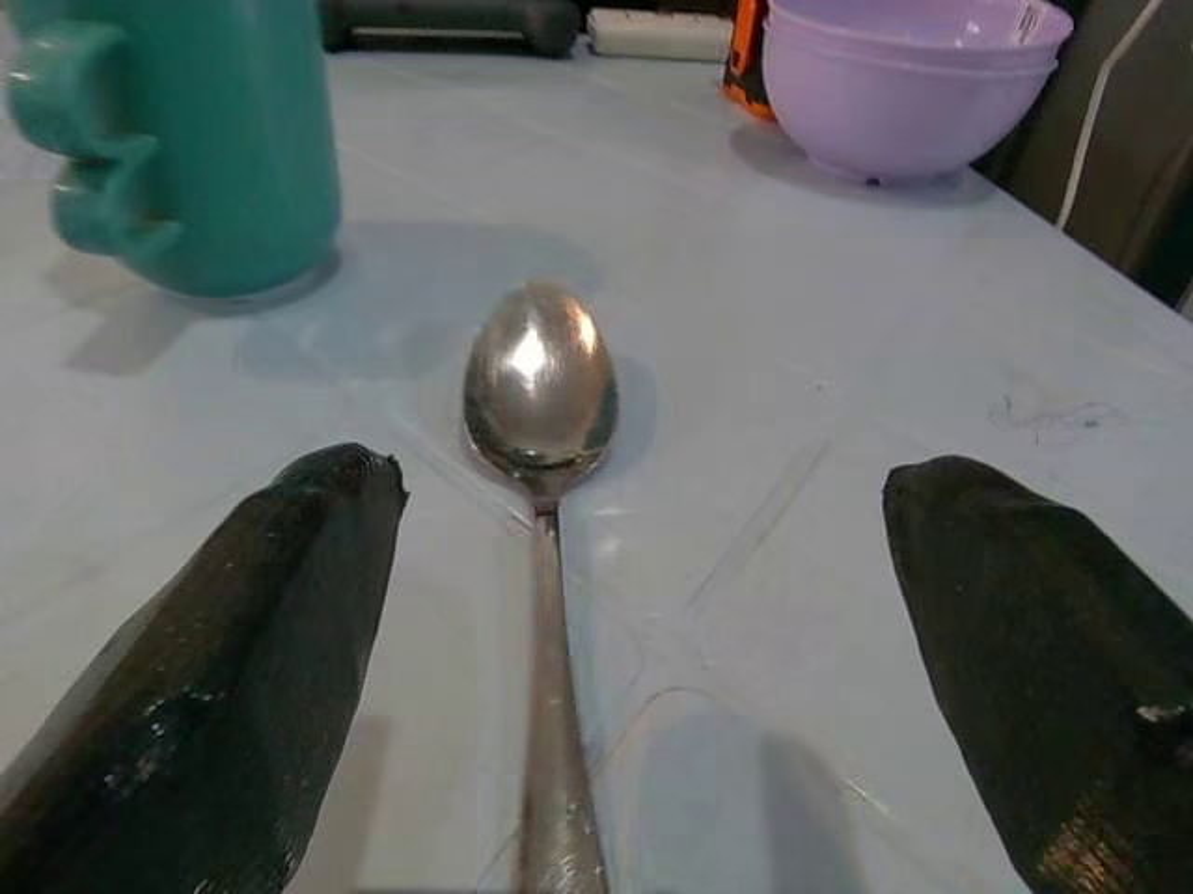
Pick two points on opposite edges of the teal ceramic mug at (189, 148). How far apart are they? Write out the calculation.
Actual size ≈ 8.1 cm
Endpoints: (45, 148), (332, 148)
Apparent size = 332 - 45 = 287 px
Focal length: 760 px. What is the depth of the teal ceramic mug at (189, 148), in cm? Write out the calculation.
Distance = focal length * actual size / apparent size = 760 * 8.1 / 287 = 21.4 cm
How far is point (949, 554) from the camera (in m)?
0.084
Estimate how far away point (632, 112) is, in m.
0.450
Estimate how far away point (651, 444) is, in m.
0.206
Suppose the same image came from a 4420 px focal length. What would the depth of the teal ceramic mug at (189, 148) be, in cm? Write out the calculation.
Distance = focal length * actual size / apparent size = 4420 * 8.1 / 287 = 124.7 cm
